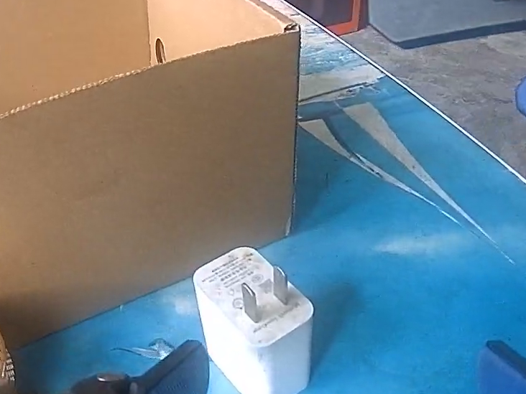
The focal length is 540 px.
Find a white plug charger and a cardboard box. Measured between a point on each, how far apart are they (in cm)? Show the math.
White plug charger: at (256, 319), depth ≈ 17.2 cm
Cardboard box: at (33, 148), depth ≈ 16.1 cm
Difference across the image ≈ 9.7 cm
Depth difference = 17.2 - 16.1 = 1.1 cm
Total distance = √(difference across the image² + depth difference²) = √(9.7² + 1.1²) = 9.8 cm
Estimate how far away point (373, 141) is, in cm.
33.8
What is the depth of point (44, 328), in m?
0.210
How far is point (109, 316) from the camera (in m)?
0.225
